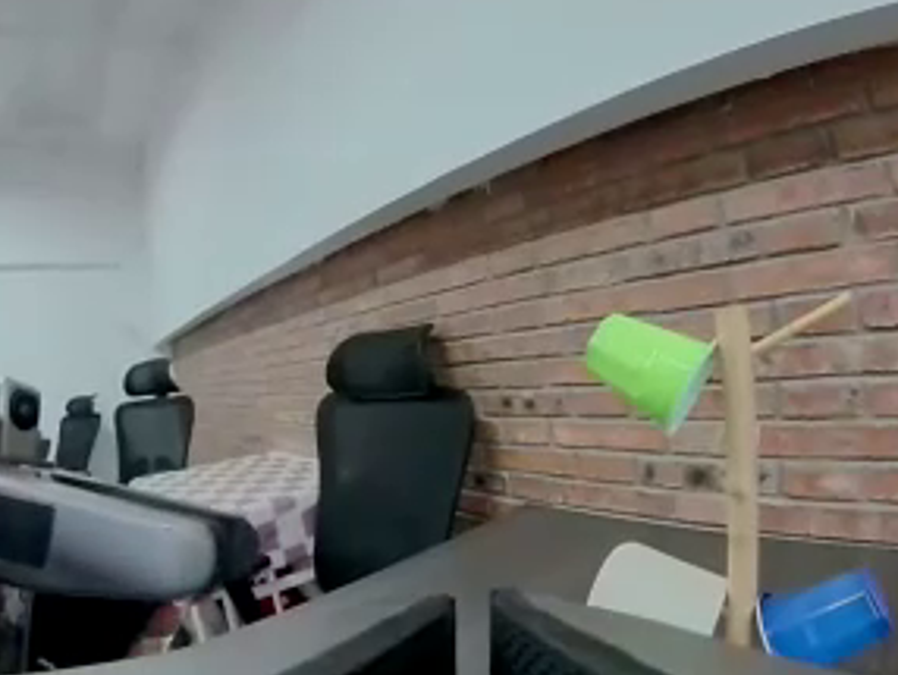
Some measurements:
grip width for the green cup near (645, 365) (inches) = 2.3
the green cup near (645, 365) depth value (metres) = 0.308
